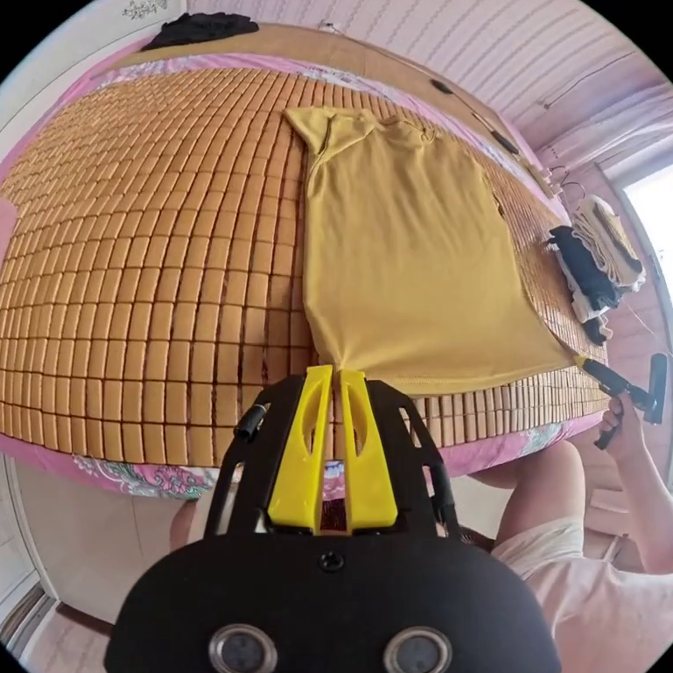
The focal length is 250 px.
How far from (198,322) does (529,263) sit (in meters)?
0.753

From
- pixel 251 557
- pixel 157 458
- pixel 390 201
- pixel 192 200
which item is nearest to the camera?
pixel 251 557

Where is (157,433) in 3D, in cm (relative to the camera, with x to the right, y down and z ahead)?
(-18.2, 9.2, 19.7)

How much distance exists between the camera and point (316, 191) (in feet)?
1.074

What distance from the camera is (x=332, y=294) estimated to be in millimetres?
291

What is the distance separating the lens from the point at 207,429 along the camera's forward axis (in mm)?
216

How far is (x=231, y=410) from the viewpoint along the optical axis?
230 millimetres

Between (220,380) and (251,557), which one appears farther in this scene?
(220,380)

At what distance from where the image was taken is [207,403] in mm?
223

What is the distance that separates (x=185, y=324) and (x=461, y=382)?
353 millimetres

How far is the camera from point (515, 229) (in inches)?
22.12

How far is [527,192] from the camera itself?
0.730m

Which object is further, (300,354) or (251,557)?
(300,354)

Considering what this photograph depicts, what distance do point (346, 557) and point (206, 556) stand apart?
3.4cm

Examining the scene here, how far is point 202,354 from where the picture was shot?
9.22 inches

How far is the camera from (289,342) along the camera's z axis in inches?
10.73

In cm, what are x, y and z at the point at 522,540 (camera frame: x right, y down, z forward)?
(39.2, 40.9, 30.3)

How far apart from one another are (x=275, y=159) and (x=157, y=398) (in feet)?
1.220

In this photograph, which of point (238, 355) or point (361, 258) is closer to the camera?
point (238, 355)

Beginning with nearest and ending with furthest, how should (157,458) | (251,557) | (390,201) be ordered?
1. (251,557)
2. (157,458)
3. (390,201)

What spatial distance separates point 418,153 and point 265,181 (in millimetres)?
324

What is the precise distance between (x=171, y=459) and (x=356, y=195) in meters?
0.424

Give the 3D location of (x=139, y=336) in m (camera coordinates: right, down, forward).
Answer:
(-0.209, -0.006, 0.214)
